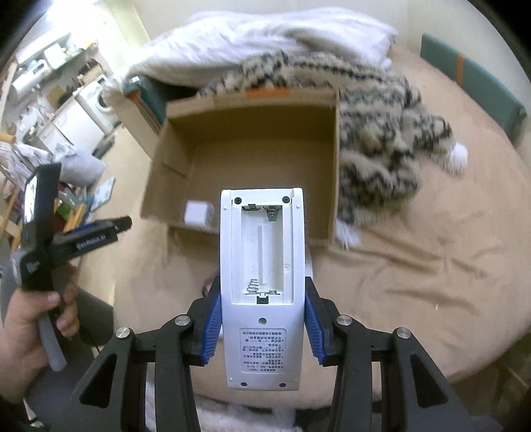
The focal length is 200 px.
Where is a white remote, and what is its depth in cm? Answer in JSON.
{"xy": [262, 222], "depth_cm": 10.9}
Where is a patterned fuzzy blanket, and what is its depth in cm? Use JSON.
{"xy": [386, 125], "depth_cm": 28.9}
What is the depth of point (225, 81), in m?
0.409
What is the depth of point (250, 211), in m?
0.109
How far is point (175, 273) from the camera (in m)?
0.320
